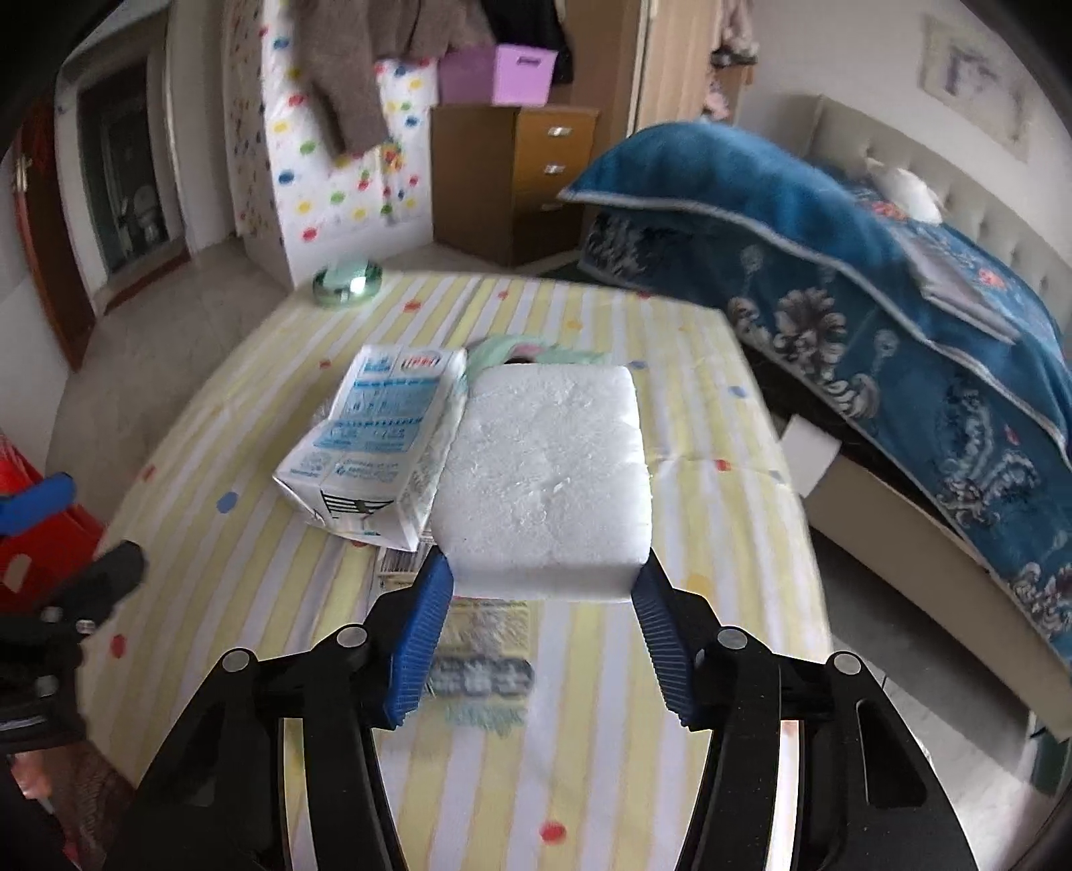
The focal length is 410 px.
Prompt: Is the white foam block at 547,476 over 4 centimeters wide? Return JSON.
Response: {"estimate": true}

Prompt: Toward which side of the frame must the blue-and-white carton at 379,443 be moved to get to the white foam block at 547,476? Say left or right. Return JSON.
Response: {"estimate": "right"}

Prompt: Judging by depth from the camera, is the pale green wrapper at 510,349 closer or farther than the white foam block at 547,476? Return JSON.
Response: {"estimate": "farther"}

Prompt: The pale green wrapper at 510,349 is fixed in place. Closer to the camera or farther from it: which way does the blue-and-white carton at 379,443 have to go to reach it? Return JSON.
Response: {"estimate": "farther"}

